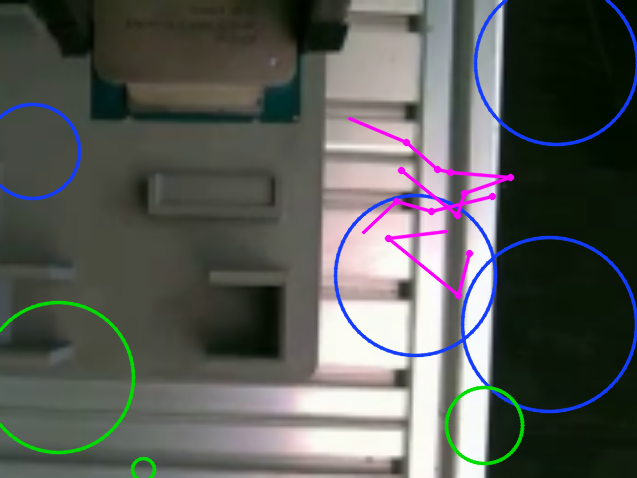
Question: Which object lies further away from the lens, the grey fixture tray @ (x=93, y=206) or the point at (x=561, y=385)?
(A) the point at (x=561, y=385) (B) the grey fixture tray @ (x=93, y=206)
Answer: A

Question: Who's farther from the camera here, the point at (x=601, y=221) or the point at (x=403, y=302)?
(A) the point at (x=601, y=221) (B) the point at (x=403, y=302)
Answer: A

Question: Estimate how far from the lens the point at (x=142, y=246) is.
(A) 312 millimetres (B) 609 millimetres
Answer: A

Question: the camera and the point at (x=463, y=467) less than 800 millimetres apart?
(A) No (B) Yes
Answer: B

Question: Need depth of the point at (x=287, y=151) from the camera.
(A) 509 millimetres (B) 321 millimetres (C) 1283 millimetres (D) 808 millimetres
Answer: B

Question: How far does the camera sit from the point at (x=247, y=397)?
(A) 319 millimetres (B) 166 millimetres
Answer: A

